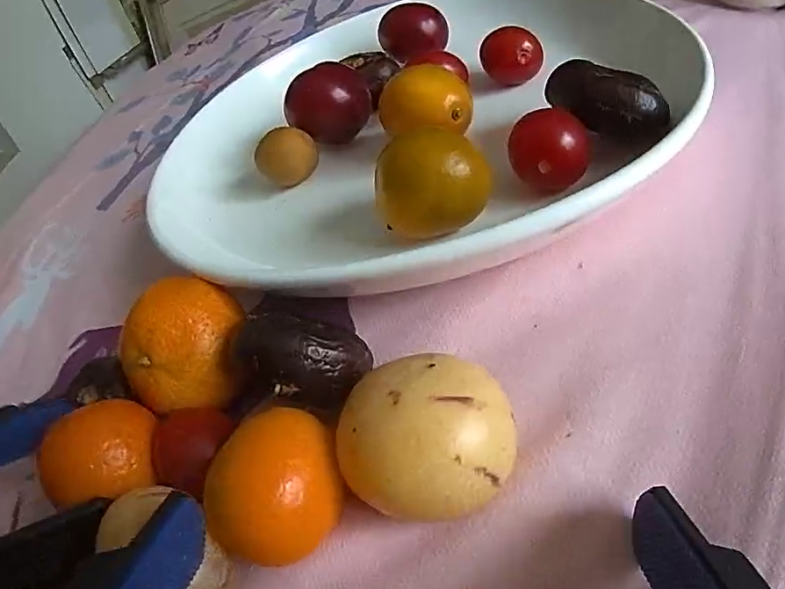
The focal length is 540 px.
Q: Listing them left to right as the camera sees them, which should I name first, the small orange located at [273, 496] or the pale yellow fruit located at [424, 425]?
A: the small orange
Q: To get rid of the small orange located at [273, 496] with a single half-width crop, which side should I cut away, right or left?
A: left
